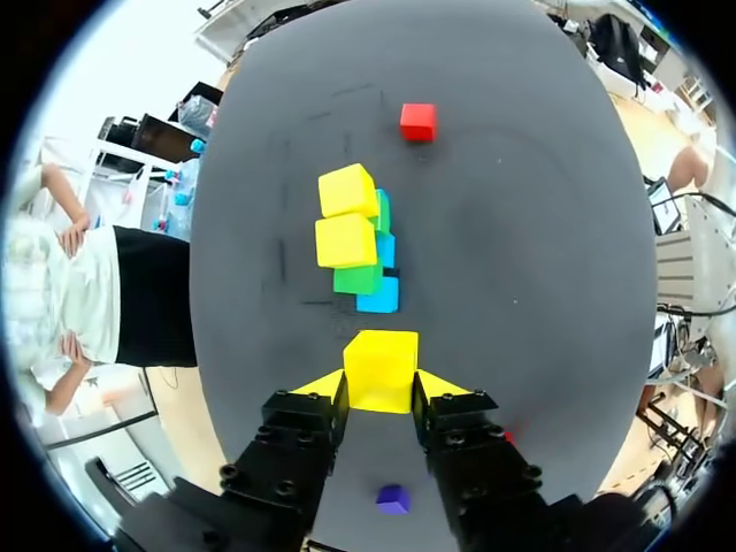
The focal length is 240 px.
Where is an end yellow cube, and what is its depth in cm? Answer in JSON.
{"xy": [380, 359], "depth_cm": 10.1}
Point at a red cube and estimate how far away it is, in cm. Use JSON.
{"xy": [418, 115], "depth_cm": 19.0}
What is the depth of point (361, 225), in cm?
14.4
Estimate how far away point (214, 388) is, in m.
0.30
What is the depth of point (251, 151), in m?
0.28
